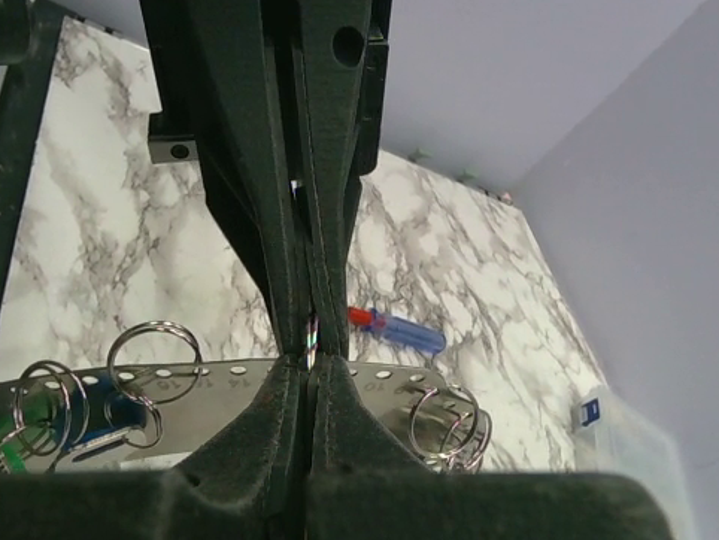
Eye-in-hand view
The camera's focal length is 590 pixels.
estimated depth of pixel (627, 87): 34.6 inches
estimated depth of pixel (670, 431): 28.0 inches
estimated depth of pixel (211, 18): 5.4 inches
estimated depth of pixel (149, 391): 6.2 inches
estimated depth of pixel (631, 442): 25.3 inches
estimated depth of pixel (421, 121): 34.3 inches
